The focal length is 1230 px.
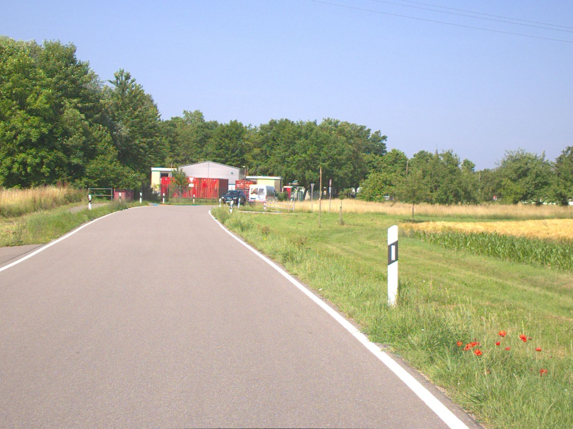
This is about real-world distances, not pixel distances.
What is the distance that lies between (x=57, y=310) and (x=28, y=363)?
4.73 meters

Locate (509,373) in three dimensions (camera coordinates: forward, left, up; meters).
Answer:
(8.91, -1.61, -1.14)

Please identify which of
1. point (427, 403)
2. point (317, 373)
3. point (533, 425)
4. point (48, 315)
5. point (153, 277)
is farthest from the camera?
point (153, 277)

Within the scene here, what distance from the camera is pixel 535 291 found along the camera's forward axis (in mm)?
29210

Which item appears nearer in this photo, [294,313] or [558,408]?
[558,408]

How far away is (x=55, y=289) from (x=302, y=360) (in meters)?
8.72

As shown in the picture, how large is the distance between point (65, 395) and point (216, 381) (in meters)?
1.36

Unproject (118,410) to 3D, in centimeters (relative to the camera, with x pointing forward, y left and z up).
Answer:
(866, 119, -138)

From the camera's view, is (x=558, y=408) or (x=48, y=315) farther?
(x=48, y=315)

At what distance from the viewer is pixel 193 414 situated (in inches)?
332

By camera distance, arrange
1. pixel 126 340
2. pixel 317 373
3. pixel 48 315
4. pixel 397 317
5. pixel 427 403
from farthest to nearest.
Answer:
pixel 48 315 → pixel 397 317 → pixel 126 340 → pixel 317 373 → pixel 427 403

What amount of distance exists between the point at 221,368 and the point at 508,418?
3.43 metres

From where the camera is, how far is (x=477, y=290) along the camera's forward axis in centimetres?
2934

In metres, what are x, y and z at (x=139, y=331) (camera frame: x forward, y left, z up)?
(13.47, 1.62, -1.28)

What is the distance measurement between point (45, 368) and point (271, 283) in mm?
10061

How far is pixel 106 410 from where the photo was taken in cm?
859

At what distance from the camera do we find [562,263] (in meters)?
37.2

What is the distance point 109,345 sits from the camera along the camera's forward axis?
12.3m

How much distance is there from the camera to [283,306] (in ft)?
54.6

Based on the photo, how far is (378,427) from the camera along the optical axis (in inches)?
316

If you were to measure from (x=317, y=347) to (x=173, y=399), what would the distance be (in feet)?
11.2

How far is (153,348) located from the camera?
11947 millimetres

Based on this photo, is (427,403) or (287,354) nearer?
(427,403)
